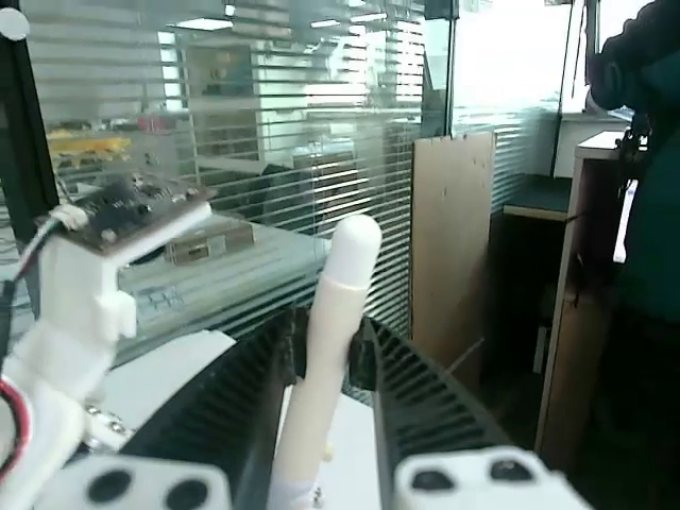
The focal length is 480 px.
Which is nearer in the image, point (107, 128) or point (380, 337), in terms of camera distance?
point (380, 337)

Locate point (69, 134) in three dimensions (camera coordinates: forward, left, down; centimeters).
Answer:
(58.4, 34.1, -14.7)

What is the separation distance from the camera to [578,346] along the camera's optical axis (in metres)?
1.187

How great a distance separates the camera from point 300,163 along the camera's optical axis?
88.6cm

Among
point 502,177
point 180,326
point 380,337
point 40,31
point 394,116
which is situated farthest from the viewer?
point 502,177

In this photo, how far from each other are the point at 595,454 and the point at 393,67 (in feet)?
3.127

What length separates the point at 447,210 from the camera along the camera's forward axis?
1305mm

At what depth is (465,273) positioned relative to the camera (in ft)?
4.813

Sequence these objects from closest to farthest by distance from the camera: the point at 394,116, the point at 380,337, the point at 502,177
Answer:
1. the point at 380,337
2. the point at 394,116
3. the point at 502,177

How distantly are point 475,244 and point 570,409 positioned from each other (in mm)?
523

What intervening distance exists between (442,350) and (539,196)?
0.656 m

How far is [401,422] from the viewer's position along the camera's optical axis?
9.0 cm

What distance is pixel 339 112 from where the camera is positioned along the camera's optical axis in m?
0.929

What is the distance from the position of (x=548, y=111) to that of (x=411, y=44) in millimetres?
905

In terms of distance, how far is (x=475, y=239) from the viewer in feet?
4.824

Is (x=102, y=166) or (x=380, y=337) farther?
(x=102, y=166)

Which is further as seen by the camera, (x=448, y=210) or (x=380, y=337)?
(x=448, y=210)

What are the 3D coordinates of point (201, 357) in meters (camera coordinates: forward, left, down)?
(0.649, 0.201, 0.138)

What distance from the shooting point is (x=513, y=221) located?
167.5cm

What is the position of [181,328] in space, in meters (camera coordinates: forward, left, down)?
(0.774, 0.272, 0.118)

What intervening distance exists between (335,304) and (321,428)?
3.9 cm

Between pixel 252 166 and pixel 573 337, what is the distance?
0.870 m

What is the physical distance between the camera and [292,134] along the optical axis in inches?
33.68
